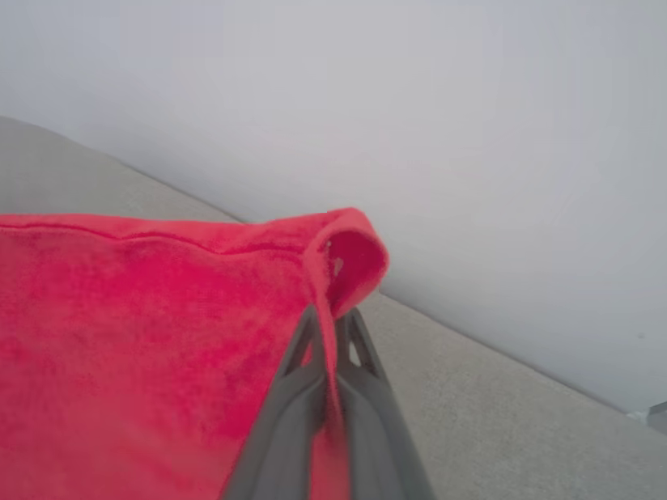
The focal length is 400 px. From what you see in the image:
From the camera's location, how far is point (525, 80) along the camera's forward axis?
0.292 meters

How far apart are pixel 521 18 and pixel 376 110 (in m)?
0.133

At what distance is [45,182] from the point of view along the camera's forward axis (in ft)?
1.402

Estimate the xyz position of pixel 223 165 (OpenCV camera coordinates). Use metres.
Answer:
(-0.138, -0.106, 0.500)

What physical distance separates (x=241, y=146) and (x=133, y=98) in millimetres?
144

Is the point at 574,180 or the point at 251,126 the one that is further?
the point at 251,126

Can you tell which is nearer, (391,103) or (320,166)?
(391,103)

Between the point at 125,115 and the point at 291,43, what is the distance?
0.273 metres

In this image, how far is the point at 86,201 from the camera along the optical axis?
0.420 metres

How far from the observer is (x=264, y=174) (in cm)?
48.4

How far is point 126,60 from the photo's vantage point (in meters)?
0.421

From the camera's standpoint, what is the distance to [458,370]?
0.349 meters

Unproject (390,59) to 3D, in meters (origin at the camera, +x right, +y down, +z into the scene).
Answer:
(0.045, -0.152, 0.317)

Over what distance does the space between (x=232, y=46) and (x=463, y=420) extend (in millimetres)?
378

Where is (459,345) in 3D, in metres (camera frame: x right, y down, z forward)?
(0.114, 0.086, 0.367)

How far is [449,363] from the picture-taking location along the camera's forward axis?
35.3cm

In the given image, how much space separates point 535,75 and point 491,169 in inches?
3.46

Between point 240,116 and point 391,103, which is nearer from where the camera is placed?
point 391,103

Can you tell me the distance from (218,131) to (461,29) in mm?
283

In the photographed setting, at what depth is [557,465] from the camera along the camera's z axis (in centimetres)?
31.2

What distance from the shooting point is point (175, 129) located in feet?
1.580
